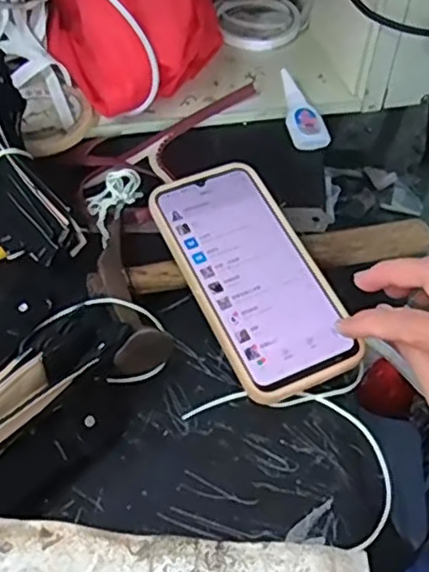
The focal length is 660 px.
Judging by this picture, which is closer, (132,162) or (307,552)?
(307,552)

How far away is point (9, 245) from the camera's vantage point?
17.26 inches

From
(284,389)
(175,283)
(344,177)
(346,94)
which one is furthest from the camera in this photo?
(344,177)

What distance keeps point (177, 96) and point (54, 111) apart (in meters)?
0.107

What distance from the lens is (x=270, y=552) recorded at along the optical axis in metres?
0.301

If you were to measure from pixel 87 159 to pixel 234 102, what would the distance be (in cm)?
14.6

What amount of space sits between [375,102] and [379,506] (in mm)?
377

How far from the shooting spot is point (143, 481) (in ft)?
1.143

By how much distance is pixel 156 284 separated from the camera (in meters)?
0.421

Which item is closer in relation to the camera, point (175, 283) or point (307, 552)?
point (307, 552)

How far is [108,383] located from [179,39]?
301 millimetres

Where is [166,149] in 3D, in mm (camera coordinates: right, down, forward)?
(-40, -116, 553)

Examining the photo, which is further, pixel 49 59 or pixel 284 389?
pixel 49 59

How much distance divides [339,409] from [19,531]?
183 millimetres

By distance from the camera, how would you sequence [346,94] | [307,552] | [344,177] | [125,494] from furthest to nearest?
[344,177] → [346,94] → [125,494] → [307,552]

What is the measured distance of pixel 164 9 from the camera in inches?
20.57

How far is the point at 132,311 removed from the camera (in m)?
0.397

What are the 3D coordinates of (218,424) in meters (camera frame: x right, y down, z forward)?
(0.002, 0.078, 0.372)

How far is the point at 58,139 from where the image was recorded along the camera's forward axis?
1.691ft

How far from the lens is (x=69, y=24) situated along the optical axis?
1.874 feet

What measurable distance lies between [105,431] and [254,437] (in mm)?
82

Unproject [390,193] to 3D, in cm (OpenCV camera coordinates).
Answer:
(43.4, -22.9, 161.6)

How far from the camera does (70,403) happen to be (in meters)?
0.355
